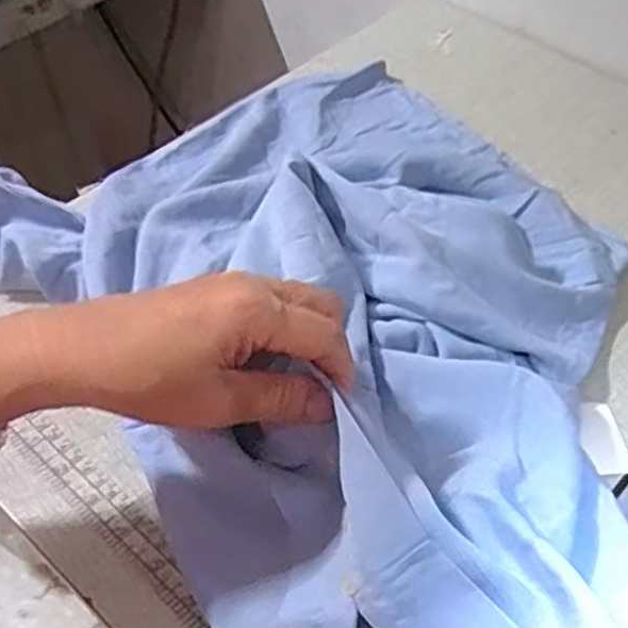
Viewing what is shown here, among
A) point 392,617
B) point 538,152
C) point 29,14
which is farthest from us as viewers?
point 29,14

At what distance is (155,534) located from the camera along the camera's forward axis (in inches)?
14.31

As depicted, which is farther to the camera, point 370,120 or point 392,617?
point 370,120

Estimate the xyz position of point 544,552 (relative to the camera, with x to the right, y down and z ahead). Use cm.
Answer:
(9.3, 9.6, 29.3)

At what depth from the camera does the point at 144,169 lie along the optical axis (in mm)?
535

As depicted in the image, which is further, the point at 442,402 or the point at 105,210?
the point at 105,210

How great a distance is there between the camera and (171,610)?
1.110 ft

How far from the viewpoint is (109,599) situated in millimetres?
342

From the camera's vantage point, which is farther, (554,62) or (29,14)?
(29,14)

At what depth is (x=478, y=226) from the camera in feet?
1.394

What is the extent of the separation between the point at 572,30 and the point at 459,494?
0.440 metres

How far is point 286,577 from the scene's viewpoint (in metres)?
0.322

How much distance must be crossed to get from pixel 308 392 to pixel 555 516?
123 millimetres

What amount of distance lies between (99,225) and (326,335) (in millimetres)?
212

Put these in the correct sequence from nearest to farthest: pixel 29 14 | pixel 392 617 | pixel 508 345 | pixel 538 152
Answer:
pixel 392 617 < pixel 508 345 < pixel 538 152 < pixel 29 14

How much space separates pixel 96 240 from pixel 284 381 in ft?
0.644

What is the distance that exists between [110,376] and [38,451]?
13.9 cm

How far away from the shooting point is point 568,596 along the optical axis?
0.281m

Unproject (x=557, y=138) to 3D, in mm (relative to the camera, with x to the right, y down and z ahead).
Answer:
(176, -125, 561)

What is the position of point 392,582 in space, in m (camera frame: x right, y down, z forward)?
(0.030, 0.103, 0.280)

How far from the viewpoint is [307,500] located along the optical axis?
33.1cm

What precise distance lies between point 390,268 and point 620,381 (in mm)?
144

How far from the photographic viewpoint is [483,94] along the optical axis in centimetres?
59.5
